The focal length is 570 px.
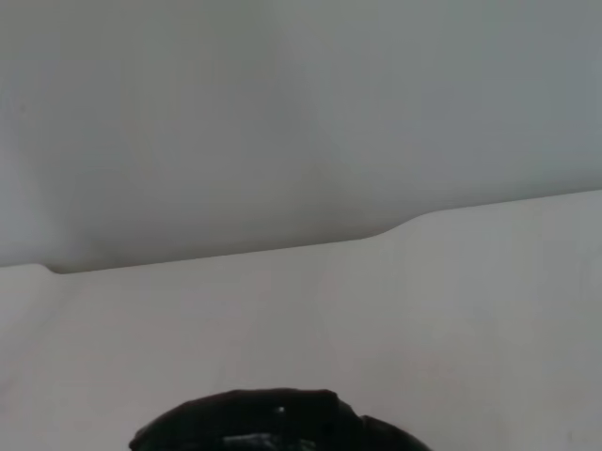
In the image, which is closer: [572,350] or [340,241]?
[572,350]

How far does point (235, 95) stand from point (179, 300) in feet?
0.562

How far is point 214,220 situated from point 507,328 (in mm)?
279

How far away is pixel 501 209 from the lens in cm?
43.2

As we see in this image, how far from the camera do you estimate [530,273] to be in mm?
370

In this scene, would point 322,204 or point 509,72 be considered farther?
point 322,204

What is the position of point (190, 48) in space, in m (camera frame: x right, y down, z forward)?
(-0.084, -0.129, 0.412)

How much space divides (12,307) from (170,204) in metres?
0.180

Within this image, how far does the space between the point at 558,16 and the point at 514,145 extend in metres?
0.095

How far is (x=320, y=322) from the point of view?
0.394 m

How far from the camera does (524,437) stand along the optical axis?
0.933ft

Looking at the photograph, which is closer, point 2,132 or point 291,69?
point 291,69

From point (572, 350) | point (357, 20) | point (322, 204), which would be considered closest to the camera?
point (572, 350)

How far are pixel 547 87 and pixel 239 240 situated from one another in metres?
0.288

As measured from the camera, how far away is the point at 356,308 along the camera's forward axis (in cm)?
39.4

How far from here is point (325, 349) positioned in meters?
0.372

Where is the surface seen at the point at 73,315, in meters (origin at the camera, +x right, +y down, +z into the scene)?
(-0.202, 0.077, 0.497)

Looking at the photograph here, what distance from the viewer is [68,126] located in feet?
1.585

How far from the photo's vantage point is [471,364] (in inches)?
12.94

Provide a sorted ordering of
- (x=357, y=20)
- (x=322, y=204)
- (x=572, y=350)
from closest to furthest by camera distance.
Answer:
(x=572, y=350), (x=357, y=20), (x=322, y=204)

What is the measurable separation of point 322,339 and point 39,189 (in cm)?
32.5

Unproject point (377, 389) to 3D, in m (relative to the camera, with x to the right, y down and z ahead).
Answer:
(0.041, 0.095, 0.334)

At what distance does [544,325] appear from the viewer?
33.4 cm
